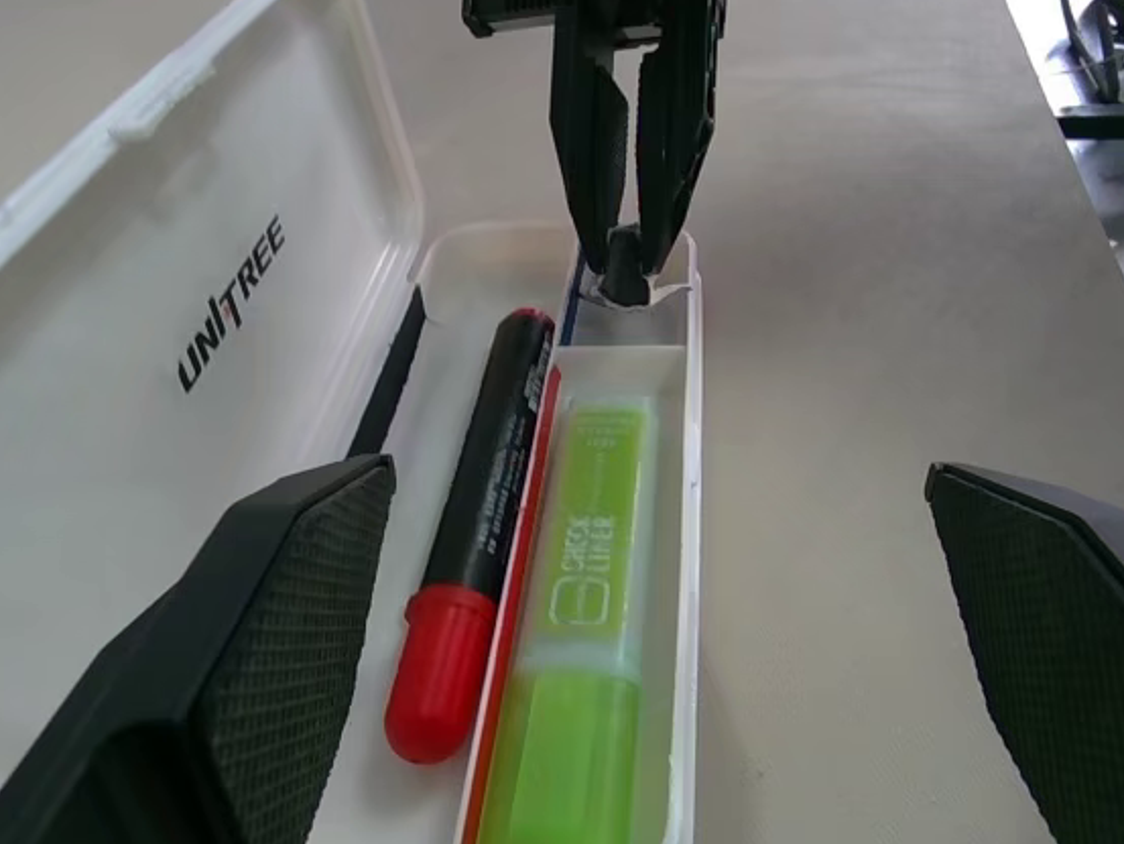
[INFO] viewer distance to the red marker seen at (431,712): 5.4 inches
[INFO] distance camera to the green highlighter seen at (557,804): 5.2 inches
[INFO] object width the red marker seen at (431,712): 0.6 inches
